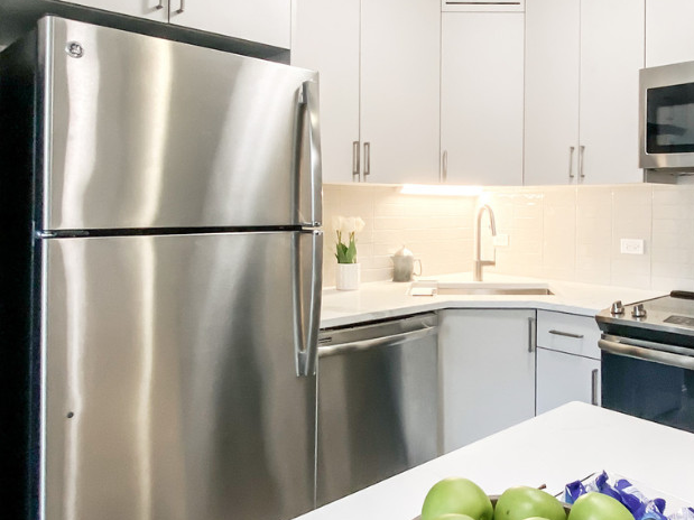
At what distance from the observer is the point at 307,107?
2.15 metres

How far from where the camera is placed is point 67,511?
174cm

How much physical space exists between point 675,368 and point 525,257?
1.48 metres

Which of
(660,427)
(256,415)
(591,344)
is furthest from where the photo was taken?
(591,344)

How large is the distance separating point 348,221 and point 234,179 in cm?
141

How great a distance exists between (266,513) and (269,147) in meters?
1.08

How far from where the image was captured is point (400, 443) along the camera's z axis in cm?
273

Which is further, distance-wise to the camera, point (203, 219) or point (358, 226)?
point (358, 226)

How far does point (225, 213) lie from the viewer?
1.99 meters

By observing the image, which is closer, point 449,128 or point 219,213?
point 219,213

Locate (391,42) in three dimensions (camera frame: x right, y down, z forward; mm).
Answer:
(210, -938, 3178)

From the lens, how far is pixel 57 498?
1726 millimetres

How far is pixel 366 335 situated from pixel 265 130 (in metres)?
0.87

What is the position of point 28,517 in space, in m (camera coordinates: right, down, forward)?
(-0.77, 0.63, 1.75)

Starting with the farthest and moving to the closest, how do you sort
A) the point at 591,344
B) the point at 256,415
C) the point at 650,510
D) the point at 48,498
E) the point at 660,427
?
1. the point at 591,344
2. the point at 256,415
3. the point at 48,498
4. the point at 660,427
5. the point at 650,510

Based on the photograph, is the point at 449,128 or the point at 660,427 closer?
the point at 660,427

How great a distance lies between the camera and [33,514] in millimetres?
1731

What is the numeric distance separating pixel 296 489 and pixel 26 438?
2.50 feet

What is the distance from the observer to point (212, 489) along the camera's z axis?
6.46 ft

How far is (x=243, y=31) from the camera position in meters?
2.30

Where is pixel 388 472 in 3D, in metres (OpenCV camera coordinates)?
(0.16, 0.84, 2.68)

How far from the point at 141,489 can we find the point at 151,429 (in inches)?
6.2

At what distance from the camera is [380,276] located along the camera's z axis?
11.7 feet
